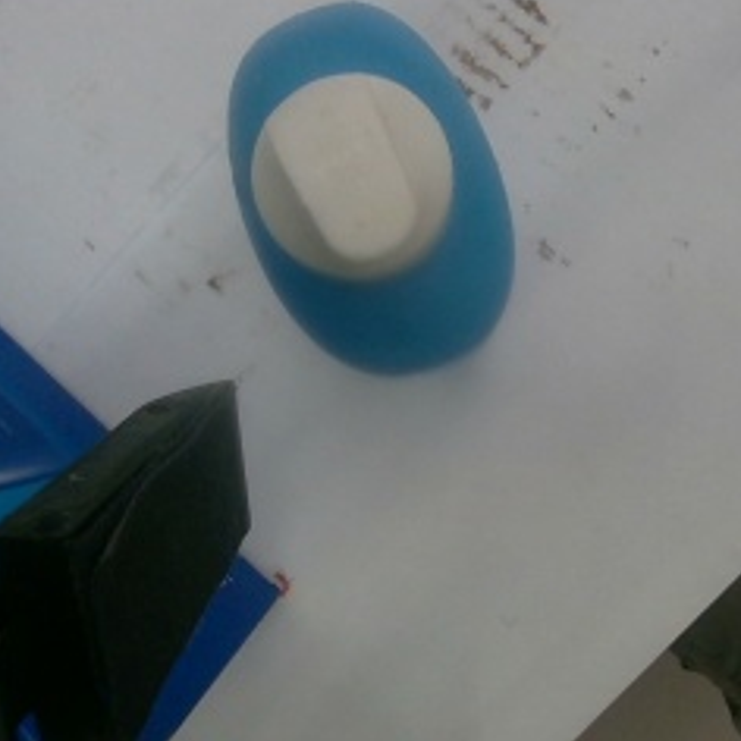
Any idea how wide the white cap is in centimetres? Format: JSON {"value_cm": 3.1}
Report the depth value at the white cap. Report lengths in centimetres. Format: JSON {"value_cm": 10.0}
